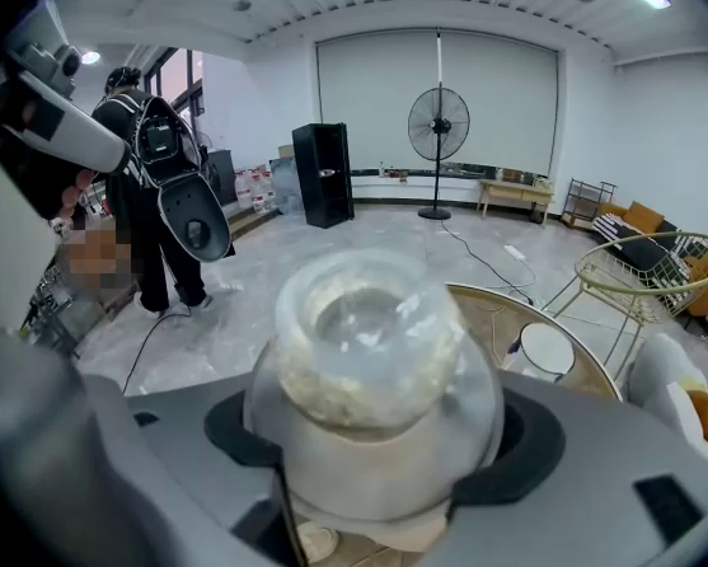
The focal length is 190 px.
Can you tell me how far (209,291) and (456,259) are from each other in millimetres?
1877

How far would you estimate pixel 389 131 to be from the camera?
2.23 m

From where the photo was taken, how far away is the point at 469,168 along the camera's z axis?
2.18 meters

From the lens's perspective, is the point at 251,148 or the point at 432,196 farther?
the point at 251,148

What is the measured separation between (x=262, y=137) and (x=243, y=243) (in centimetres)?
207.3

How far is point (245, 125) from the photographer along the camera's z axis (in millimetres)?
2528

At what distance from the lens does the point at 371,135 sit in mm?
2337

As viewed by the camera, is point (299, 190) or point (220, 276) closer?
point (220, 276)

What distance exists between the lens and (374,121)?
86.76 inches

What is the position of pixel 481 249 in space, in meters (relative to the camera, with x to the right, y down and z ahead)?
(1.064, -0.278, 1.396)

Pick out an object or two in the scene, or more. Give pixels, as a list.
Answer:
- small container (367, 366)

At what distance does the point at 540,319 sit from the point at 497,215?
2557mm

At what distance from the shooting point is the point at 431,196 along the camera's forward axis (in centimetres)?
244.9

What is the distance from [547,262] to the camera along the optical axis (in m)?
1.14

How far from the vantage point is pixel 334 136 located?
1.66 m

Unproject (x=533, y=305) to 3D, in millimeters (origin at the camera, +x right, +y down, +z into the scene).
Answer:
(953, 134, 780)

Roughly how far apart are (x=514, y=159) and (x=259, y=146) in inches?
157.85

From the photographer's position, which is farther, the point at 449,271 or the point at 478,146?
the point at 478,146
